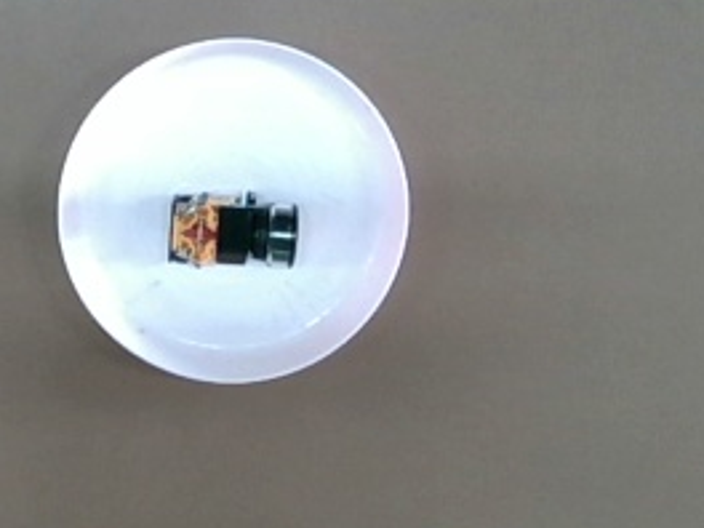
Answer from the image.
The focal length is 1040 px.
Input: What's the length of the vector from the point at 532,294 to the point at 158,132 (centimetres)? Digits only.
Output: 22.6
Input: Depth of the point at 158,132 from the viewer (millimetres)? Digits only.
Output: 540
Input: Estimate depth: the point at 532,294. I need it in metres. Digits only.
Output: 0.600
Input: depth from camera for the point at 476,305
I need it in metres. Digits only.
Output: 0.596
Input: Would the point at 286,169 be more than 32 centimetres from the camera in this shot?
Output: yes
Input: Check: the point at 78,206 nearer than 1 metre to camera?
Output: yes
